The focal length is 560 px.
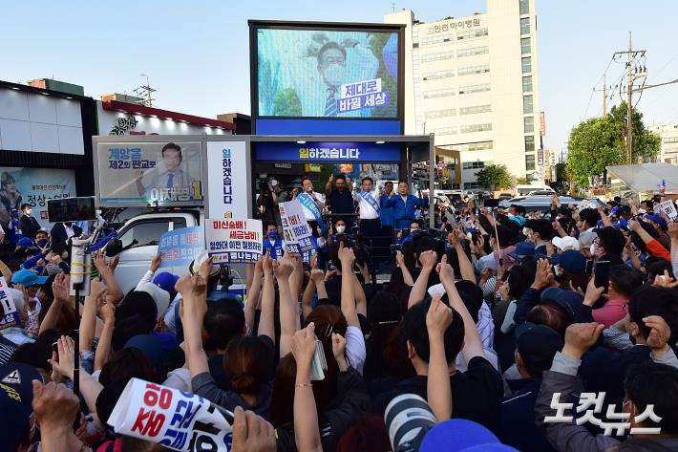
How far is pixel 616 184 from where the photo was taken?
30031 millimetres

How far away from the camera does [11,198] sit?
20.8 m

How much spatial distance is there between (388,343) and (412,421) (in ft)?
4.48

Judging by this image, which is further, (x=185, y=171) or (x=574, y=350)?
(x=185, y=171)

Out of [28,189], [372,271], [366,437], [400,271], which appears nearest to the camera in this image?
[366,437]

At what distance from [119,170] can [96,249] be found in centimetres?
353

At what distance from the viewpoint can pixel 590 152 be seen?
172 ft

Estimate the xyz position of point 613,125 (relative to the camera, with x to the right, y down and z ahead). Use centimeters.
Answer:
(2489, -909, 5078)

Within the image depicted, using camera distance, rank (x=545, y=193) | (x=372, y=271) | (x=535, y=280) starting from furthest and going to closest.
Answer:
(x=545, y=193) > (x=372, y=271) > (x=535, y=280)

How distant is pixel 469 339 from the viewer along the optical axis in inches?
123

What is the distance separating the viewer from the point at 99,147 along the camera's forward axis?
10242 millimetres

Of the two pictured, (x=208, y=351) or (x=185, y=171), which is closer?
(x=208, y=351)

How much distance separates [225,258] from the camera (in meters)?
5.72

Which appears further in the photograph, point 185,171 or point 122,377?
point 185,171

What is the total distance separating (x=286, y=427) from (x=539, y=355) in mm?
1358

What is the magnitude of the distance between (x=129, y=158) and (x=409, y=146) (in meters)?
5.69

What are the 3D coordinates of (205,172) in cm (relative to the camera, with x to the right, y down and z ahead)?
(-242, -97, 1020)

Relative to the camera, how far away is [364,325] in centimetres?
441

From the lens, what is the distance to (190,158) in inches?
405

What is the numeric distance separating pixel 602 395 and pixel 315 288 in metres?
2.91

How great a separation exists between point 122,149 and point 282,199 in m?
4.95

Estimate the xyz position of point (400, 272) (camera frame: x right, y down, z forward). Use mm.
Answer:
(642, 487, 5836)

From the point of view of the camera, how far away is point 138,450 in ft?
6.24
